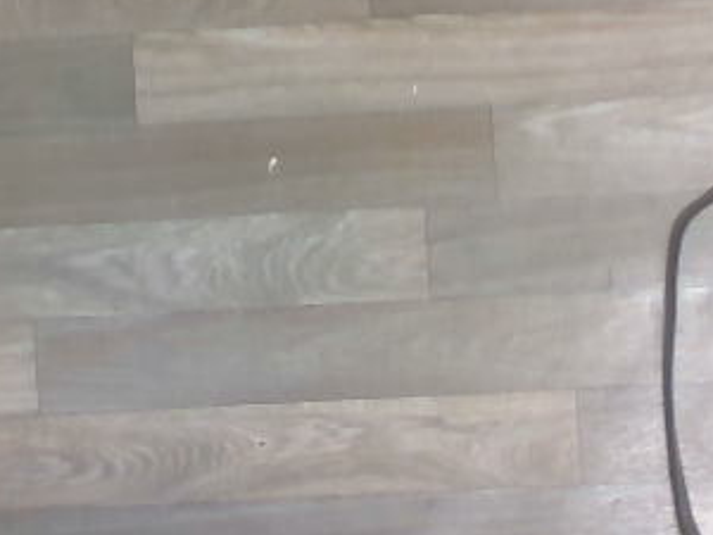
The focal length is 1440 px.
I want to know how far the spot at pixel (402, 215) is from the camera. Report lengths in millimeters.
980 mm
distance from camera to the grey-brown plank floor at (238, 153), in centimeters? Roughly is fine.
98 cm
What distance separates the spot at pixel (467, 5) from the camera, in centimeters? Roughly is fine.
98 cm
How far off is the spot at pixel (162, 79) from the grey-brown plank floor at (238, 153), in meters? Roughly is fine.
0.07 m
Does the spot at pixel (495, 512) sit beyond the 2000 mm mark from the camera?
nope
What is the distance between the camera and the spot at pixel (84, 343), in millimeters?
983 mm
